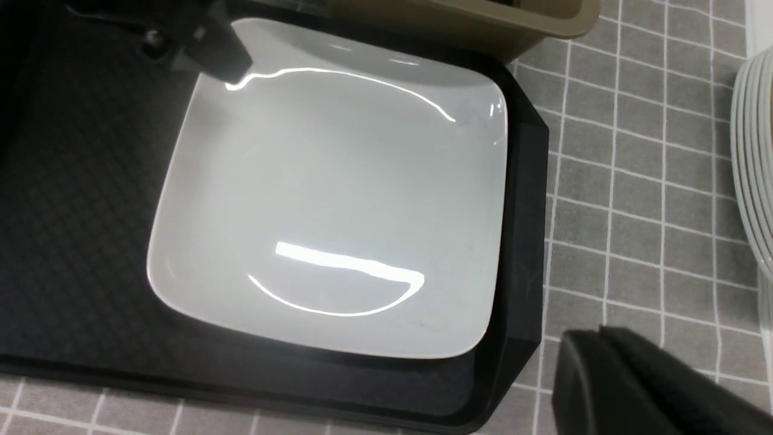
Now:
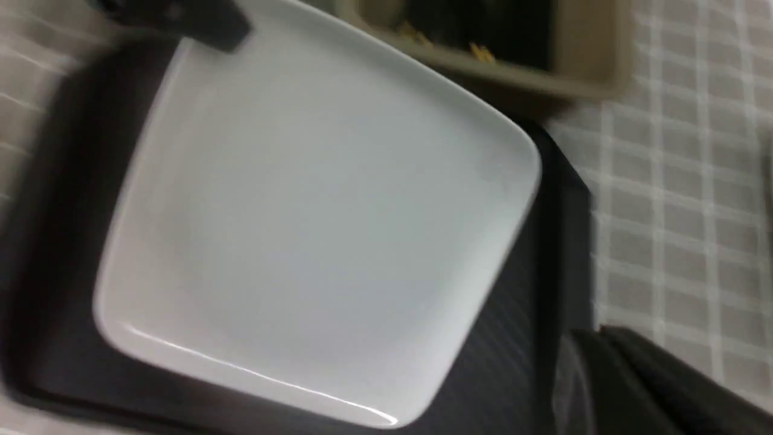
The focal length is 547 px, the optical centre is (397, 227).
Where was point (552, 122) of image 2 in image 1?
[514, 61]
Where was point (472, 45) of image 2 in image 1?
out of view
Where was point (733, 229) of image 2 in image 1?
[688, 168]
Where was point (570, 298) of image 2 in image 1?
[528, 238]
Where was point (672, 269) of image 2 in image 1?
[628, 208]
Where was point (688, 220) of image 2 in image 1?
[645, 159]
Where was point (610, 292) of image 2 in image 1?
[567, 232]
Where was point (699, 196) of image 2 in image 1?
[656, 134]
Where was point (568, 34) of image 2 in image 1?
out of view
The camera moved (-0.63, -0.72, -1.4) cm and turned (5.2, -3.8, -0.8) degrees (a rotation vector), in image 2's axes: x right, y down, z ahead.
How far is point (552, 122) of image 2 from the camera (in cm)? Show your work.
Same point in image 1: (514, 61)
Lens distortion: small
Without the rotation = (514, 61) rotated by (-5.2, 3.8, 0.8) degrees = (551, 114)
Disparity in y = 114 - 122 = -8 px, too small to triangulate
Estimated depth ≈ 48.7 cm
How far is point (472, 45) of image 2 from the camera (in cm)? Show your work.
Same point in image 1: out of view, so can't triangulate
Estimated depth ≈ 51.1 cm
